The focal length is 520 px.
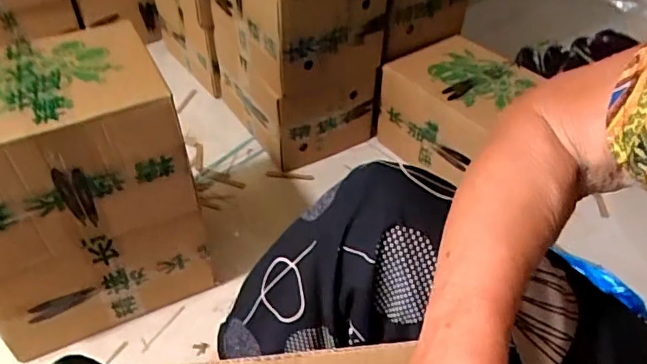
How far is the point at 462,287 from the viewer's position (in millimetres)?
274

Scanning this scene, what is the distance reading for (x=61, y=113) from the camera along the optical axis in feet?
1.778

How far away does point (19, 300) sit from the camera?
2.108 feet

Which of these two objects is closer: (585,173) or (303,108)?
(585,173)

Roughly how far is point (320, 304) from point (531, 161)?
0.677 ft

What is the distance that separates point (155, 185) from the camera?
2.062 feet

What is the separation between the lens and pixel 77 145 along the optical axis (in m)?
0.549

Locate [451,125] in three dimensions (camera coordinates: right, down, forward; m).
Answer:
(0.220, -0.098, 0.889)

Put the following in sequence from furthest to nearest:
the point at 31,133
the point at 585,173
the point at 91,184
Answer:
the point at 91,184 > the point at 31,133 > the point at 585,173

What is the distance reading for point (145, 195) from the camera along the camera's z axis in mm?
631

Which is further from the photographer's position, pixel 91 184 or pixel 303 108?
pixel 303 108

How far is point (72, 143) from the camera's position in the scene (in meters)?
0.546

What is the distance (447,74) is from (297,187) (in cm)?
35.1

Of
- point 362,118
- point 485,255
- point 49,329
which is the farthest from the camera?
point 362,118

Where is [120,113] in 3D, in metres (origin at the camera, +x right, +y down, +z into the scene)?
(-0.214, -0.073, 0.545)

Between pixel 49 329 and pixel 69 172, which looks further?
pixel 49 329

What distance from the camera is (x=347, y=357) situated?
0.326m

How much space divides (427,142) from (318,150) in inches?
8.41

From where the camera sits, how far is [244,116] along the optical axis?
41.94 inches

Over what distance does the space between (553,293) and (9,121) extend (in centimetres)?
53.7

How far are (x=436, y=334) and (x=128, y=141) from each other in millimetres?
429

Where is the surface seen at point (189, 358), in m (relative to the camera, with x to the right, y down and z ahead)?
(-0.191, 0.252, 0.739)

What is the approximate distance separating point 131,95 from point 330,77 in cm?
42.7
